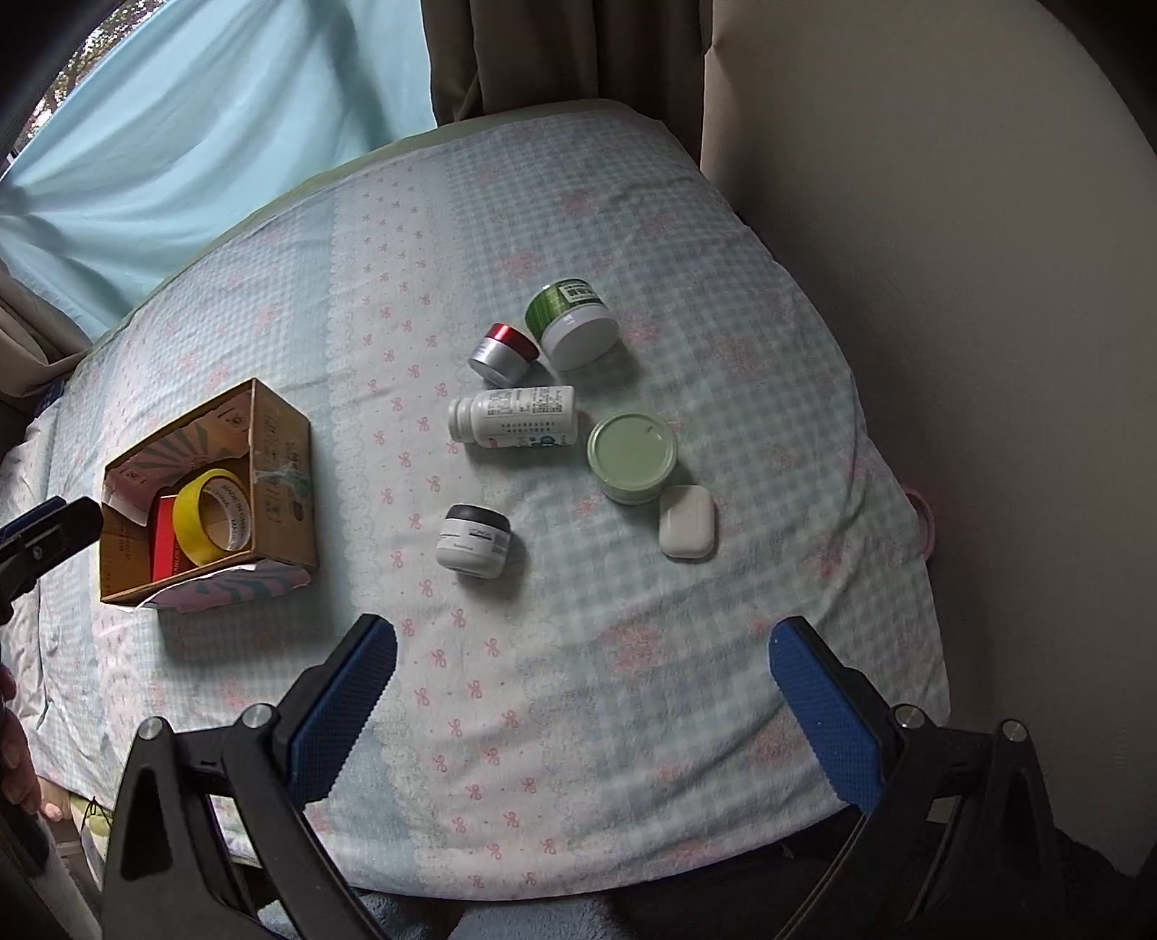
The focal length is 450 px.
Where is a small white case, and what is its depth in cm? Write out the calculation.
Pixel: (688, 533)
Edge pixels: (688, 484), (688, 561)
Size in the image = 561 − 484 = 77 px
Actual size ≈ 6.1 cm
Depth = focal length × actual size / size in the image = 450 × 6.1 / 77 = 35.6 cm
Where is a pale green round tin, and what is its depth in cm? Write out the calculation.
Pixel: (633, 455)
Edge pixels: (587, 459), (678, 459)
Size in the image = 678 − 587 = 91 px
Actual size ≈ 6.9 cm
Depth = focal length × actual size / size in the image = 450 × 6.9 / 91 = 34.1 cm
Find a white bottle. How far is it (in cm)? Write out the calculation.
Pixel: (518, 418)
Edge pixels: (512, 388), (514, 447)
Size in the image = √((514 − 512)² + (447 − 388)²) = 59 px
Actual size ≈ 4.8 cm
Depth = focal length × actual size / size in the image = 450 × 4.8 / 59 = 36.6 cm
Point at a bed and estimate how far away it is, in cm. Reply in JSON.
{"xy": [651, 723], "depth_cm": 30.9}
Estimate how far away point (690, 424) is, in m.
0.376
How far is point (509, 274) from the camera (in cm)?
43.4
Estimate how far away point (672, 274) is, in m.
0.420
